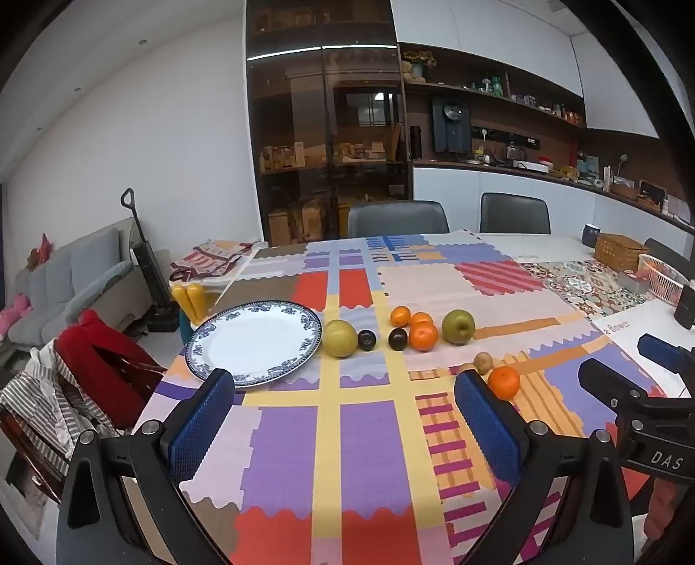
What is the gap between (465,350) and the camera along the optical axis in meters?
0.34

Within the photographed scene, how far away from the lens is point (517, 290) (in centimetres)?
47.7

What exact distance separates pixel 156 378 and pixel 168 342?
1.53 meters

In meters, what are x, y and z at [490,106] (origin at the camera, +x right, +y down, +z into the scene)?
(1.045, -1.355, 1.336)

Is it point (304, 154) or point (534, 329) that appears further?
point (304, 154)

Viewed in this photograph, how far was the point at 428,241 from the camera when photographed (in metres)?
0.79

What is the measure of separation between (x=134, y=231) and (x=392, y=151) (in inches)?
74.85

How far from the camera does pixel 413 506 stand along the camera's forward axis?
169 mm

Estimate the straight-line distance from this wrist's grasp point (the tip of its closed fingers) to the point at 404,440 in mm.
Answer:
162

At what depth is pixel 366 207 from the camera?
886 millimetres

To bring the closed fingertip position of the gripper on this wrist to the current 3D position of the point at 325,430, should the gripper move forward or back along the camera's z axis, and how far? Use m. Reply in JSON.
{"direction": "forward", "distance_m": 0.123}

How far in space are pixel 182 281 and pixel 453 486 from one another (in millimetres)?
1489

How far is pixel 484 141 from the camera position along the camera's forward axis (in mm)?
1460

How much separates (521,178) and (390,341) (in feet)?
4.90

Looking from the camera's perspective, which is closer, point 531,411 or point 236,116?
point 531,411

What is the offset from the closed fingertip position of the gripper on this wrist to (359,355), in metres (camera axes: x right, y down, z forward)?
(0.021, 0.046, 0.226)

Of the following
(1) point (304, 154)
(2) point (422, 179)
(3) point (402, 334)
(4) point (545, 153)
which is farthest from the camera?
(4) point (545, 153)

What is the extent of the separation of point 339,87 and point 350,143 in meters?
0.38

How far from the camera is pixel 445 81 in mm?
1260

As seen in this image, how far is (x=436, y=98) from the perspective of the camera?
130.0 cm

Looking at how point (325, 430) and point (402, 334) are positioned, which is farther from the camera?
point (402, 334)

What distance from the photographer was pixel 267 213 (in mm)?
1442

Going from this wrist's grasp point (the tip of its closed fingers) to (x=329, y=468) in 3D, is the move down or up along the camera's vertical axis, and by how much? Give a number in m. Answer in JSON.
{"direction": "down", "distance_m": 0.127}

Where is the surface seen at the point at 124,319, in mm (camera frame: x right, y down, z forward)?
(-1642, 175, 1494)

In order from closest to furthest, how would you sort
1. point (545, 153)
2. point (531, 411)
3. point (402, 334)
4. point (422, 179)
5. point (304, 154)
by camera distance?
point (531, 411), point (402, 334), point (422, 179), point (304, 154), point (545, 153)

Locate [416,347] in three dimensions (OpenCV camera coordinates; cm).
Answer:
(9.6, 6.9, 34.5)

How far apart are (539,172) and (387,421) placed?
1.75 m
